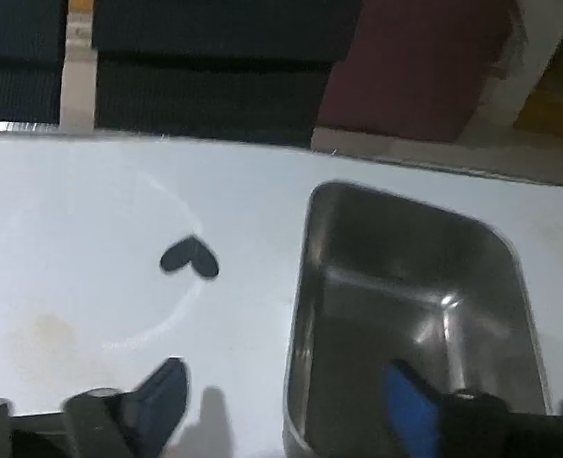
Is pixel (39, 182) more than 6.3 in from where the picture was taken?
Yep
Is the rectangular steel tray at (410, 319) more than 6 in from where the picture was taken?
Yep
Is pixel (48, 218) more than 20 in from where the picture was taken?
Nope
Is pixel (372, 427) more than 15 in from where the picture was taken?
Nope
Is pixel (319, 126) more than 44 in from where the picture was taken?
Yep
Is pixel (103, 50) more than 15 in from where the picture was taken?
Yep
